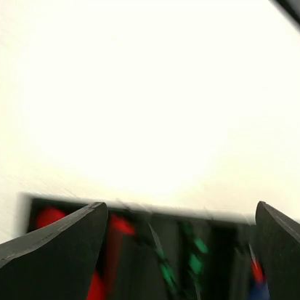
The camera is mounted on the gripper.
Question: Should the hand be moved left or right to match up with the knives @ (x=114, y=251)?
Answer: Left, that's it.

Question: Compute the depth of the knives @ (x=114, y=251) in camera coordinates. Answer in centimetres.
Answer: Roughly 28.6 centimetres.

